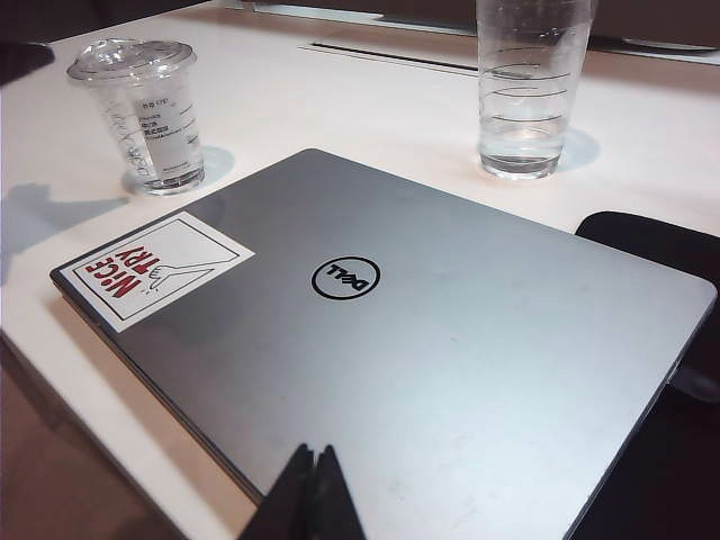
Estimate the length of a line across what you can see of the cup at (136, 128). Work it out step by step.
Real size ≈ 12.1 cm
Edge pixels: (129, 39), (141, 191)
Apparent size = √((141 - 129)² + (191 - 39)²) = 152 px
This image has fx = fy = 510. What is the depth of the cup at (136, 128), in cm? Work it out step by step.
Depth = focal length × real size / apparent size = 510 × 12.1 / 152 = 40.6 cm
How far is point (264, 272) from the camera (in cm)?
30.5
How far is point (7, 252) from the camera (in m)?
0.39
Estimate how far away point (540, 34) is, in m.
0.34
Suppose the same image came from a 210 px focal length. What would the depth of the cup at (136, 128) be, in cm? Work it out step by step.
Depth = focal length × real size / apparent size = 210 × 12.1 / 152 = 16.7 cm
